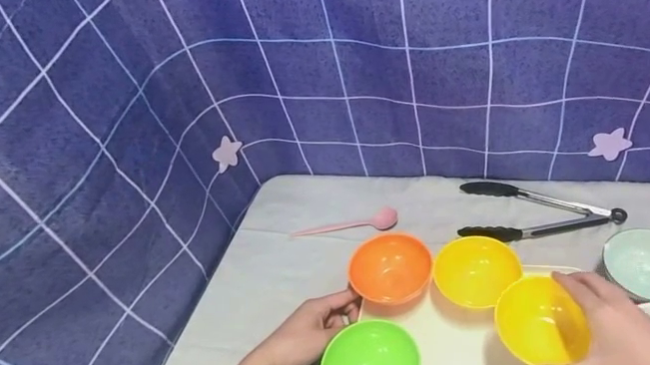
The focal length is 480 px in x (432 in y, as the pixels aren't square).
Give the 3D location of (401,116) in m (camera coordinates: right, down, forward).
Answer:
(0.113, -0.108, 0.691)

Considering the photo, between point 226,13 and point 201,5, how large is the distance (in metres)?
0.032

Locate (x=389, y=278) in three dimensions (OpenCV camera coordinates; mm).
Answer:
(89, 143, 662)

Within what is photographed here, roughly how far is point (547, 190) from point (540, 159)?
0.060m

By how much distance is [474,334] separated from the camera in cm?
60.0

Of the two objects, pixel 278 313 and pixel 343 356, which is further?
pixel 278 313

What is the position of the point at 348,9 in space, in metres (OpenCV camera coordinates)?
(0.026, -0.228, 0.548)

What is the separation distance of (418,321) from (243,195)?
408 millimetres

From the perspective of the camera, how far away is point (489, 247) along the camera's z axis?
23.80 inches

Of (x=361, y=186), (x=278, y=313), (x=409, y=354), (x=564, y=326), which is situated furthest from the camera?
(x=361, y=186)

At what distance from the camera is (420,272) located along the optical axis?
0.658 m

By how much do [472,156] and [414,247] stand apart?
0.200 metres

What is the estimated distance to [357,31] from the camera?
57.6cm

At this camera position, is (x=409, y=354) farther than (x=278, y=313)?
No

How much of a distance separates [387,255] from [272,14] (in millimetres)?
388

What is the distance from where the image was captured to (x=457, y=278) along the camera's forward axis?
62.5cm

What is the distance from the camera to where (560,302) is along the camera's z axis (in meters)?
0.520

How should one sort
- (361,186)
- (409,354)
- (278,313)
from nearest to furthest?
(409,354), (278,313), (361,186)

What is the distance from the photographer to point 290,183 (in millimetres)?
879

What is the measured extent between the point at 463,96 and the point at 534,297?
0.294 meters

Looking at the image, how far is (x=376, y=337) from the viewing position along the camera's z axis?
574 millimetres

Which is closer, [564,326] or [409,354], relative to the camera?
[564,326]

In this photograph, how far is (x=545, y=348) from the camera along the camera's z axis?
20.40 inches
